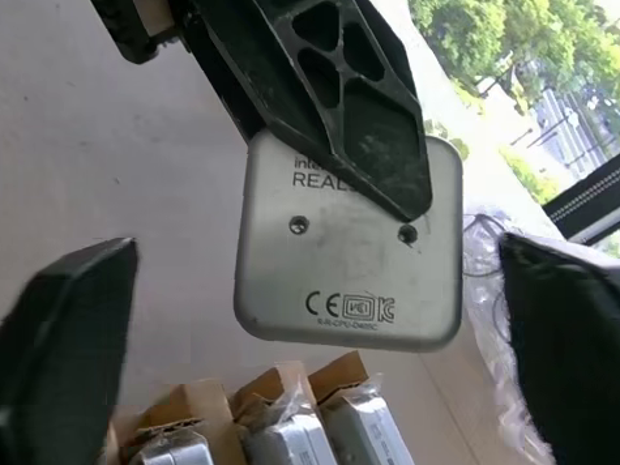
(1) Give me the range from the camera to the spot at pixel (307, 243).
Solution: 3.8 in.
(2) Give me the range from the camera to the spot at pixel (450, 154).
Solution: 4.0 in.
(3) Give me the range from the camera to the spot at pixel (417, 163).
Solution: 3.9 in.
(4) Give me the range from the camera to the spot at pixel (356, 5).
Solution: 3.8 in.
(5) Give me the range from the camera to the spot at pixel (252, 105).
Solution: 4.0 in.
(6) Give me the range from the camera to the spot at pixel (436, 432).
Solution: 13.4 in.
